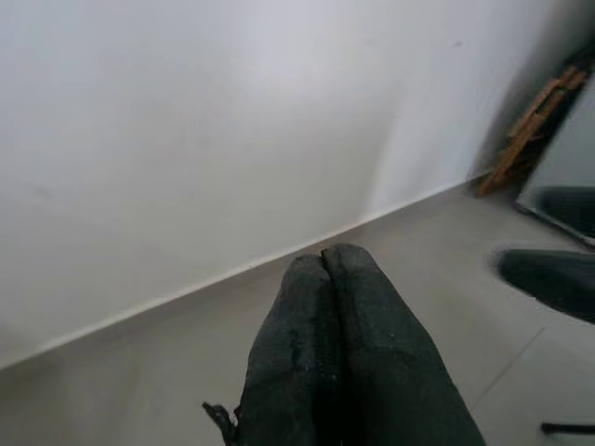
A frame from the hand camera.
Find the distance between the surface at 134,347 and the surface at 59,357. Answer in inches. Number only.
6.3

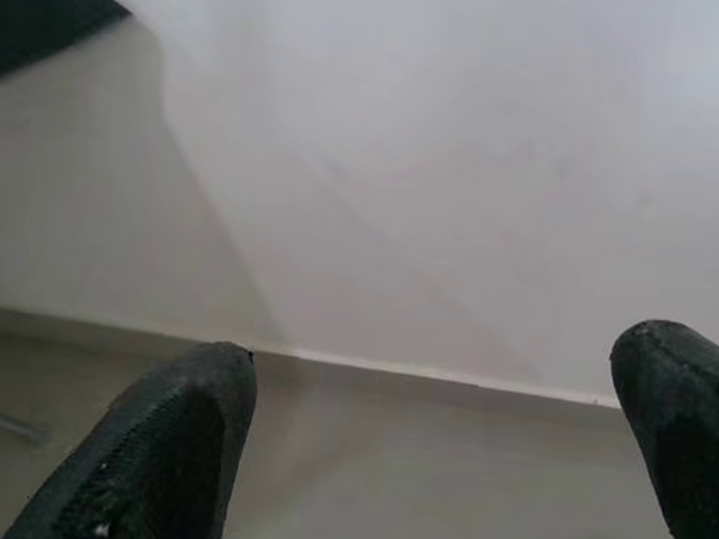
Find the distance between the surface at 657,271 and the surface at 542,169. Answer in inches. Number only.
9.4

